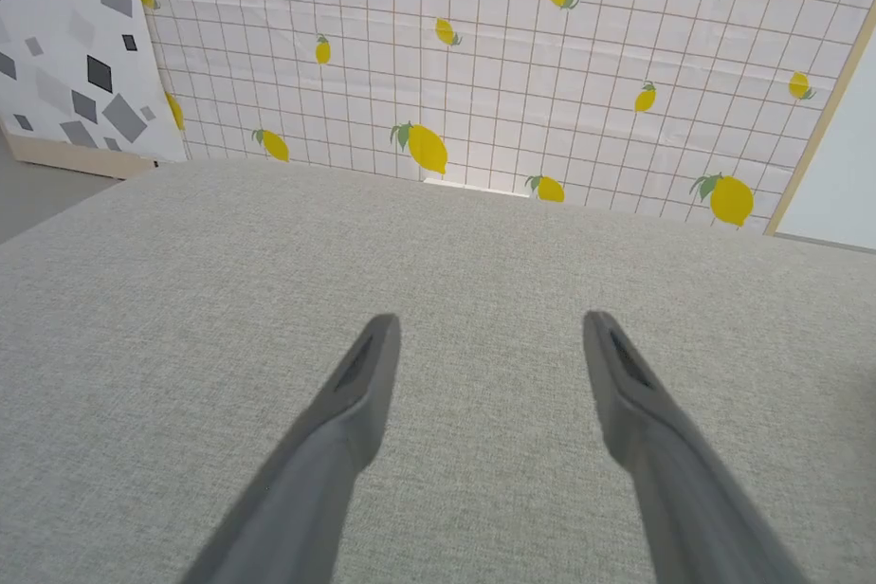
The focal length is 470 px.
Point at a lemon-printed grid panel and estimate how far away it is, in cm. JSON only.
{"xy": [483, 85], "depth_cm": 81.6}
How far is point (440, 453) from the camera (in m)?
0.201
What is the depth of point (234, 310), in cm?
26.5
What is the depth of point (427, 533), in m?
0.176
